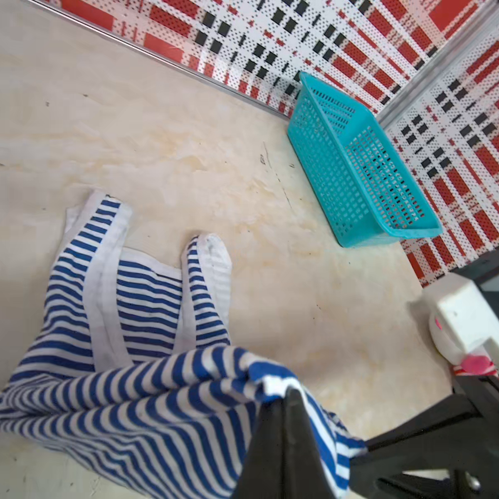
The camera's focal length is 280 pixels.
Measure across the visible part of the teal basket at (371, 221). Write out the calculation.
True size ≈ 33.0 cm
Opposite edges: (300, 80), (394, 241)
Size in the image = √((394 - 300)² + (241 - 80)²) = 186 px
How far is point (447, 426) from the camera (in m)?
0.16
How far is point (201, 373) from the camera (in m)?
0.10
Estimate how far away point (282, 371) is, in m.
0.09
